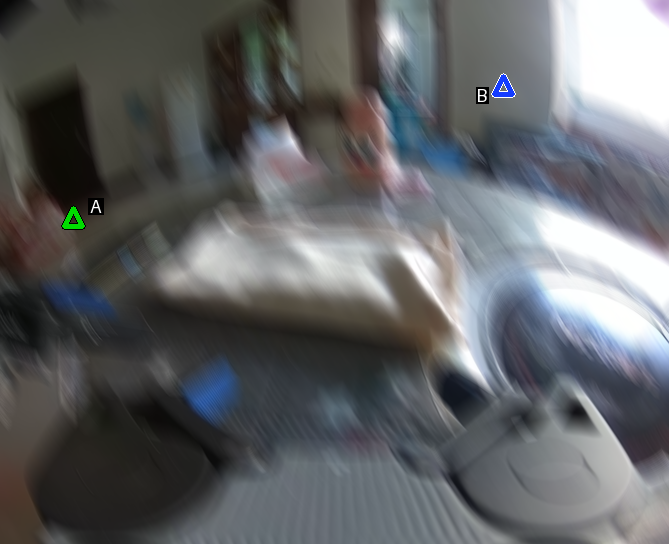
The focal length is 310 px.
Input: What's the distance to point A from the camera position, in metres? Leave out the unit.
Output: 3.165
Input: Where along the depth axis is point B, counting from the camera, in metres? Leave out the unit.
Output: 1.410
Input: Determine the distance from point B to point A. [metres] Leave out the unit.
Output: 5.061
